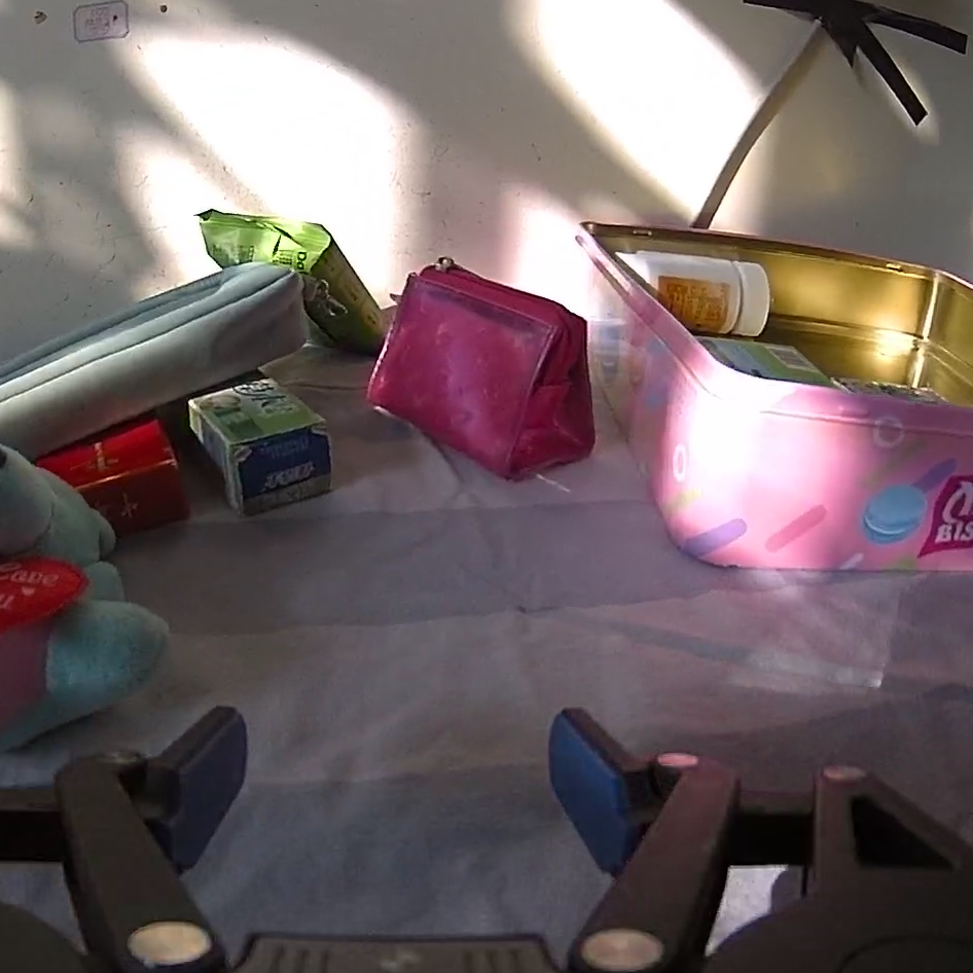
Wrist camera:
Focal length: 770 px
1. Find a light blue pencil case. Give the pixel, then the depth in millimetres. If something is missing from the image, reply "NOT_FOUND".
column 84, row 377, 283 mm
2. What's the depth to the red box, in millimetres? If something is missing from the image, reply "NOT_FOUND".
Estimated at 273 mm.
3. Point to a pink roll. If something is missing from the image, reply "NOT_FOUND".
NOT_FOUND
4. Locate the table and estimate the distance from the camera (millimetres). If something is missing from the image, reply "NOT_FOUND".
column 413, row 625, 240 mm
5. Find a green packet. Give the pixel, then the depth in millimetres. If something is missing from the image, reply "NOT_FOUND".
column 349, row 300, 394 mm
